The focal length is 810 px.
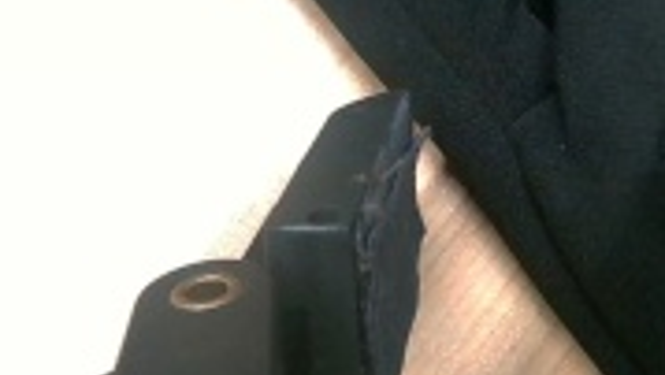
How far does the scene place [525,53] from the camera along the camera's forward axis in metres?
0.107

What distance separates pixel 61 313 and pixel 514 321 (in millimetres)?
59

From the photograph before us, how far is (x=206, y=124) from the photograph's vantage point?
121mm

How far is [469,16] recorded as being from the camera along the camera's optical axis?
0.359ft

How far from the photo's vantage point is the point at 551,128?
0.103 m

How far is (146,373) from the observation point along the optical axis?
0.215ft

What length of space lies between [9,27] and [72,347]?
47 mm

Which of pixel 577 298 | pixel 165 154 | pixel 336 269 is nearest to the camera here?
pixel 336 269

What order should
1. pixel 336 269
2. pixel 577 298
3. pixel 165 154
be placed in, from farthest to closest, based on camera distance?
pixel 165 154 → pixel 577 298 → pixel 336 269

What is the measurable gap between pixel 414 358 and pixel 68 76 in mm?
63

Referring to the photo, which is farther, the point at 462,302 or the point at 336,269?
the point at 462,302

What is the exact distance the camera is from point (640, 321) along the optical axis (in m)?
0.094

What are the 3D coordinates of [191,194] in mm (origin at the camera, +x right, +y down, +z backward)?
(-18, 1, -118)

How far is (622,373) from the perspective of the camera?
0.329 feet

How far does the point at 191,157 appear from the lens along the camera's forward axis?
11.9cm

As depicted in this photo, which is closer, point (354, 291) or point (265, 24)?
point (354, 291)

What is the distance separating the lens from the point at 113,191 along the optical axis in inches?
4.66

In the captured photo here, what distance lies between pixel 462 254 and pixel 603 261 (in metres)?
0.019

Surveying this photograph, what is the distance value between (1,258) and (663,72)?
0.090 meters

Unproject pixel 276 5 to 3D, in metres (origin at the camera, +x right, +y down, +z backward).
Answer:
(-0.008, -0.027, -0.125)

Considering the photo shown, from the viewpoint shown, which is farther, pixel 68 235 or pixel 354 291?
pixel 68 235

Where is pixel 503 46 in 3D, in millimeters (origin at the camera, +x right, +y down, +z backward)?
(23, -19, -107)

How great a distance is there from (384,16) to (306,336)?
2.01 inches
